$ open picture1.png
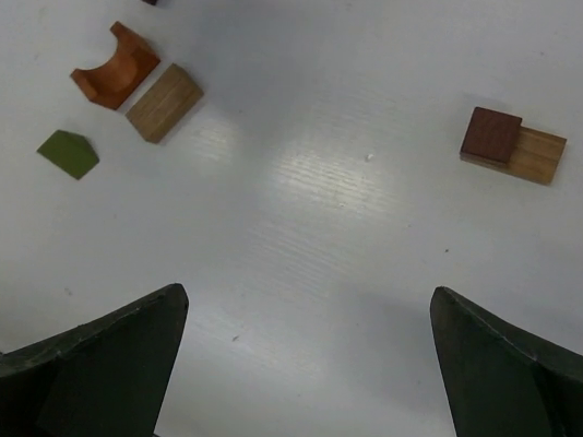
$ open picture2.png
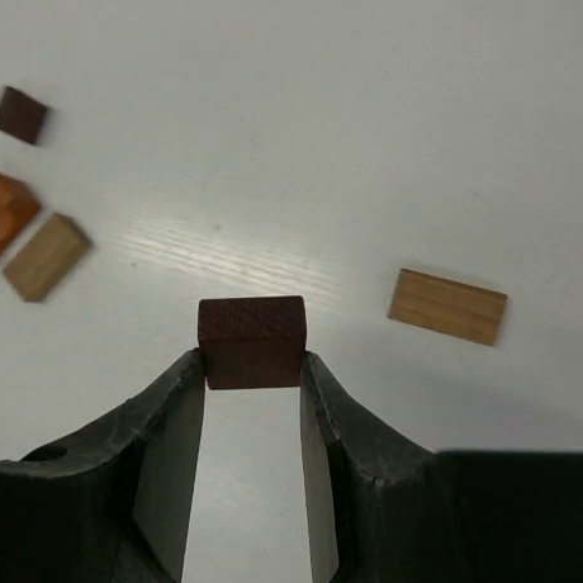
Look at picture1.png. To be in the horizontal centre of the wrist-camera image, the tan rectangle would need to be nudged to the right.
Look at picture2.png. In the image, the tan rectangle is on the right.
